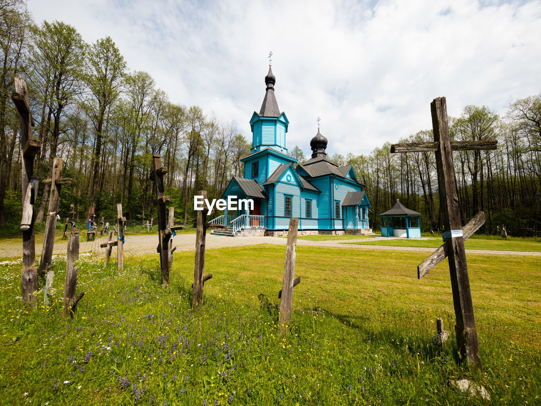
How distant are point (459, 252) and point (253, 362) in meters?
2.53

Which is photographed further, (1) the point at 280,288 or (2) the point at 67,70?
(2) the point at 67,70

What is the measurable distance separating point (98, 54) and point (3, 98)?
378 inches

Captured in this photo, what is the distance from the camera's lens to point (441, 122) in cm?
264

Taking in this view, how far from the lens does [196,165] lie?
3151 cm

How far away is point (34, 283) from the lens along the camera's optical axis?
3751 mm

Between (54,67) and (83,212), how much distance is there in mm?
16538

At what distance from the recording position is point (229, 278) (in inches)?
226

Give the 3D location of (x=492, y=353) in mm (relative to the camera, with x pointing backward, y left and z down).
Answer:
(-2350, -2371, 1608)

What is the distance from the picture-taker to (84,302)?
364 cm

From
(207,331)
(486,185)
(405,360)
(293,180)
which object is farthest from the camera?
(486,185)

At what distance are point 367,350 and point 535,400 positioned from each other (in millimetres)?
1254

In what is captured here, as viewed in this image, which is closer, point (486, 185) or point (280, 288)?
point (280, 288)

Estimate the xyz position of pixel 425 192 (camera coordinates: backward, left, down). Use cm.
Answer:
(-3275, -2303, -165)

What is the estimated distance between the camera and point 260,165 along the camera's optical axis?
22.1 m

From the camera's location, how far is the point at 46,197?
55.0 feet

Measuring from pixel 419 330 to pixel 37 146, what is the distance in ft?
22.1

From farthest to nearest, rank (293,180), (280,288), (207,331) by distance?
1. (293,180)
2. (280,288)
3. (207,331)

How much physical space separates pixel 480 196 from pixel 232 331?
37.5 metres

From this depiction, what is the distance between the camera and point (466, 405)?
173 cm

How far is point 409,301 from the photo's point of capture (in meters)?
4.25

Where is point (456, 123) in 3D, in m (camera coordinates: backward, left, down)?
(-25.62, -21.69, -9.34)

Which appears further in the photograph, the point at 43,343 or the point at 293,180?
the point at 293,180
